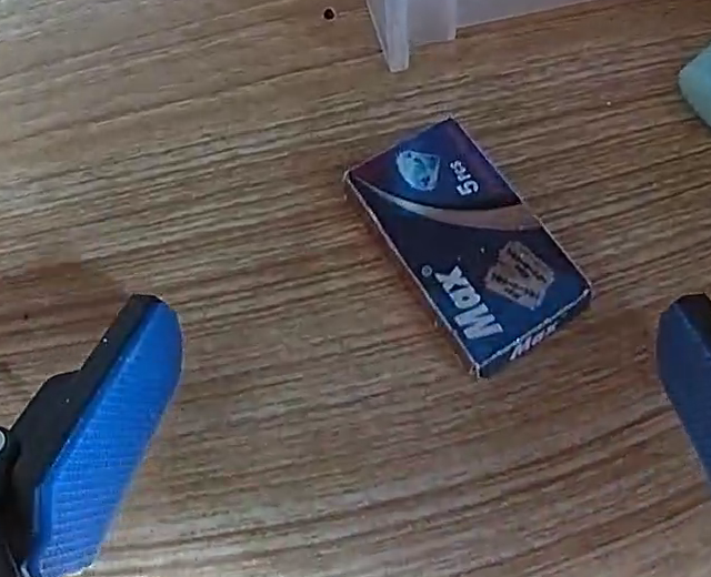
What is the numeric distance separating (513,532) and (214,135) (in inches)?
4.08

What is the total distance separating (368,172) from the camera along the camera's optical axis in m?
0.14

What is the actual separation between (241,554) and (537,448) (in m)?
0.06

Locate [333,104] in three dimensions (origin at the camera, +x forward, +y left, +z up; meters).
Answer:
(0.149, 0.005, 0.041)

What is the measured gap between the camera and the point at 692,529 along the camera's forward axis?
11.1cm

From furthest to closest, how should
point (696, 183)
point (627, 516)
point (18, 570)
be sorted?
1. point (696, 183)
2. point (627, 516)
3. point (18, 570)

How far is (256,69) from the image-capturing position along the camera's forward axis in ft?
0.51

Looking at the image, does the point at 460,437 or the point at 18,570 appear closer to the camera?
the point at 18,570

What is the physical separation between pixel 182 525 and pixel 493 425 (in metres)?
0.06

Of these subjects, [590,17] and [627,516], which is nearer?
[627,516]

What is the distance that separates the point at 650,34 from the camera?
14.9 cm

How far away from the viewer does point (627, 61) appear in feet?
0.48

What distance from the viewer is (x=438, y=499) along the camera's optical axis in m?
0.12

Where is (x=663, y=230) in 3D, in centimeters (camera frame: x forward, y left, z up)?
(13.2, -6.4, 1.0)

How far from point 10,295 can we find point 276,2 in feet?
0.32

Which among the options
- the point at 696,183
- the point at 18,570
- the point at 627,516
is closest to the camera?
the point at 18,570

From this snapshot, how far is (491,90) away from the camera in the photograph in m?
0.15

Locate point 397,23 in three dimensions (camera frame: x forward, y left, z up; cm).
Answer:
(13.6, -0.8, 5.6)

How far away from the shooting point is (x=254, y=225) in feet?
0.46

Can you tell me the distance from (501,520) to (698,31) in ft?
0.42

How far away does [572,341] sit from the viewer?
12.6cm

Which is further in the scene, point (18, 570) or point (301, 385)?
point (301, 385)

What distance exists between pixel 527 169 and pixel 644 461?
66mm
